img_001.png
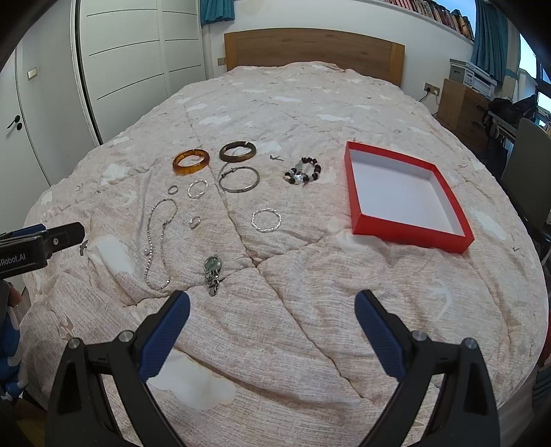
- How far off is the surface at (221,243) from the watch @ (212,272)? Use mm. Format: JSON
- {"estimate_mm": 42}
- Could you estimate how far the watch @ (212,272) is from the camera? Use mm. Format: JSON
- {"estimate_mm": 238}
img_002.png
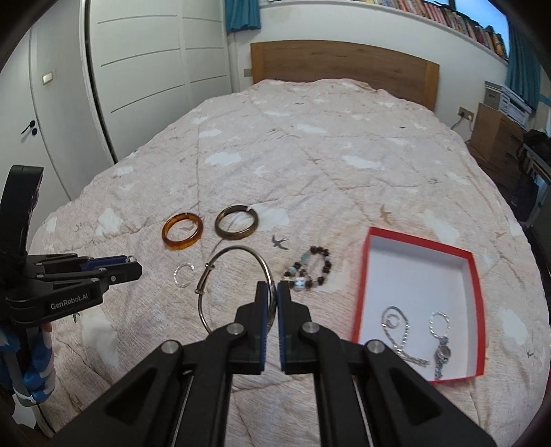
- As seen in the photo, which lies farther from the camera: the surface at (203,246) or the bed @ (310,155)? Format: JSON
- {"estimate": "bed @ (310,155)"}
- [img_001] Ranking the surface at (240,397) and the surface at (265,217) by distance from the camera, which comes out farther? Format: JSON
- {"estimate": "surface at (265,217)"}
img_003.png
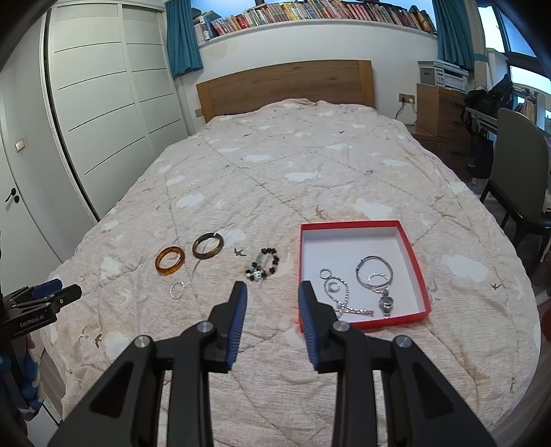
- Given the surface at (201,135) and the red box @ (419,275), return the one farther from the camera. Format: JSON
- {"estimate": "surface at (201,135)"}
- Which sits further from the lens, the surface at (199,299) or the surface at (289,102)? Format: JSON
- {"estimate": "surface at (289,102)"}
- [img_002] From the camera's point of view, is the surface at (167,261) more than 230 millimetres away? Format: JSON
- {"estimate": true}
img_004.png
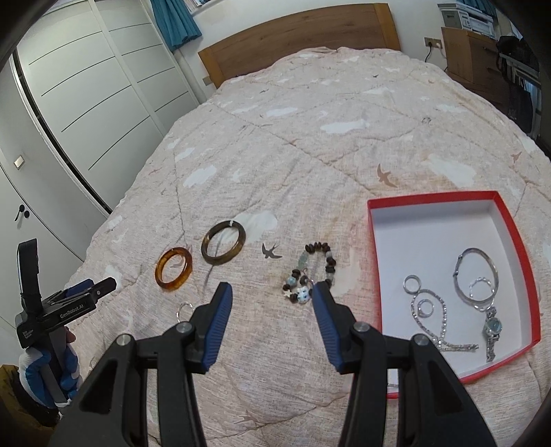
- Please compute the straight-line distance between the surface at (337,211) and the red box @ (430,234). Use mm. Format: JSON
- {"estimate_mm": 128}
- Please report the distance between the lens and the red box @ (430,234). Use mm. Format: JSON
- {"estimate_mm": 204}
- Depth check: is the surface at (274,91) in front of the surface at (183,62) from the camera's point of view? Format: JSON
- {"estimate": true}
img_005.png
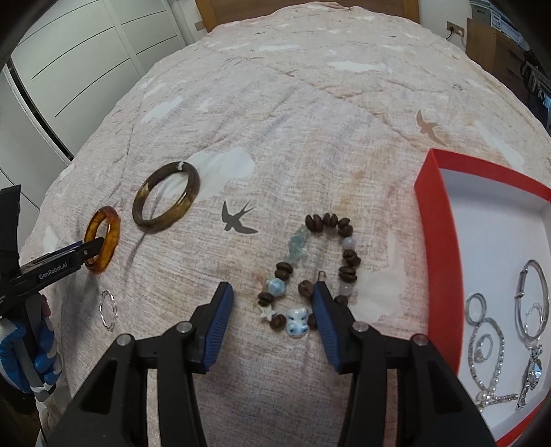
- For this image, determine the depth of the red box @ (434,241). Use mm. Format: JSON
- {"estimate_mm": 95}
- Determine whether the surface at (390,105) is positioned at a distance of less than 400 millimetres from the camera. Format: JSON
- {"estimate": true}
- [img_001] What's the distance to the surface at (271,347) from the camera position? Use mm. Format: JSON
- {"estimate_mm": 170}
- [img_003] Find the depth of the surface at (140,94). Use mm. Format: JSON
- {"estimate_mm": 1159}
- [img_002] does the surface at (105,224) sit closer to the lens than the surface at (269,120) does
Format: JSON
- {"estimate": true}
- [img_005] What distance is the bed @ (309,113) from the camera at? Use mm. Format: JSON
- {"estimate_mm": 193}
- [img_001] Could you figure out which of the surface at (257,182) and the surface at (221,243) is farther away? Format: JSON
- {"estimate": "surface at (257,182)"}
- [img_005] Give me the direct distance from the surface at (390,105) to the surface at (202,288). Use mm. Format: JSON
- {"estimate_mm": 258}
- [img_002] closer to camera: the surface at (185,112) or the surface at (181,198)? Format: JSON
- {"estimate": "surface at (181,198)"}
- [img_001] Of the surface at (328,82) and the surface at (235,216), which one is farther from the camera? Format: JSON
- {"estimate": "surface at (328,82)"}
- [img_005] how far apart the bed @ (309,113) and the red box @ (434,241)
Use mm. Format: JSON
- {"estimate_mm": 170}
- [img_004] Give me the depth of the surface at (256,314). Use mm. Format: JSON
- {"estimate_mm": 229}
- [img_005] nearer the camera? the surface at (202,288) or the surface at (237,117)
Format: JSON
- {"estimate": "surface at (202,288)"}
